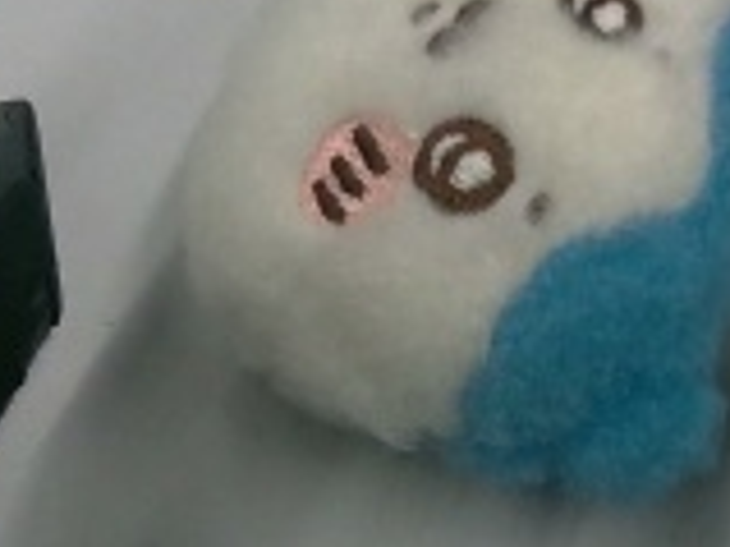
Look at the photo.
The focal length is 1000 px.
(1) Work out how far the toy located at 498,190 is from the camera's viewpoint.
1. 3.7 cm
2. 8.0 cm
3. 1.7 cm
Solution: 2.
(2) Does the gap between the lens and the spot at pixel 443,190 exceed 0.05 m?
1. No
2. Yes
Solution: 2.
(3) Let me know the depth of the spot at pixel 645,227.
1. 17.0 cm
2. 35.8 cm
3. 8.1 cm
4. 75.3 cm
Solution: 3.
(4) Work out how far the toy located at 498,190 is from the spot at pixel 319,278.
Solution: 1.6 cm
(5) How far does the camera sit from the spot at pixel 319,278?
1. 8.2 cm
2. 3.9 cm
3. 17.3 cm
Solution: 1.
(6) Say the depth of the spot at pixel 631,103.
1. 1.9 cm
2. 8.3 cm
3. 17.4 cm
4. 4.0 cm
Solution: 2.
